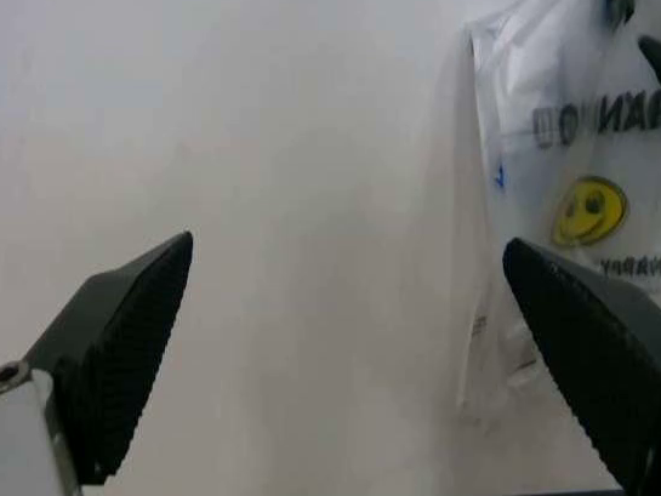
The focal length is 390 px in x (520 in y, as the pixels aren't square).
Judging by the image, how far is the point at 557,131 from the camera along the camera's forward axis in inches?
15.16

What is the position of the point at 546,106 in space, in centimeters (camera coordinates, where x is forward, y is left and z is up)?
(38.0, -20.5, 10.1)

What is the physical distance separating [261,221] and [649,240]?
45.6 centimetres

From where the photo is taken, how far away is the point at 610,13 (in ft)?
1.332

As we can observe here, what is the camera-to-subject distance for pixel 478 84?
15.55 inches

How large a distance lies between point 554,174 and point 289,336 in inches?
12.31

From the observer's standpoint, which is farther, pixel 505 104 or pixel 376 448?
pixel 376 448

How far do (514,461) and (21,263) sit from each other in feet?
2.133

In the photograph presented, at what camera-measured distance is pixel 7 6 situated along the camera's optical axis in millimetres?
385

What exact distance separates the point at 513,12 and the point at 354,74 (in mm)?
165

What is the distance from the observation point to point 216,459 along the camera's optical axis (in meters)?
0.507

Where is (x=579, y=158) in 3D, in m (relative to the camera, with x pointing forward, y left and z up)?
(0.456, -0.282, 0.076)

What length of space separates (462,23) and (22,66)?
466mm

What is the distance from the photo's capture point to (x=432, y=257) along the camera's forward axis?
1.561 feet

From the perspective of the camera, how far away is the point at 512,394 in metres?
0.458

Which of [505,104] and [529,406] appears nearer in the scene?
[505,104]

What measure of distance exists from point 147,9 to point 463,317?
17.50 inches

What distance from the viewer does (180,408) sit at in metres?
0.489

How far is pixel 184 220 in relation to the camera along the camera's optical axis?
0.443 meters

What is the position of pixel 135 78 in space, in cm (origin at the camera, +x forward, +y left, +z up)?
(40.8, 20.7, 13.5)
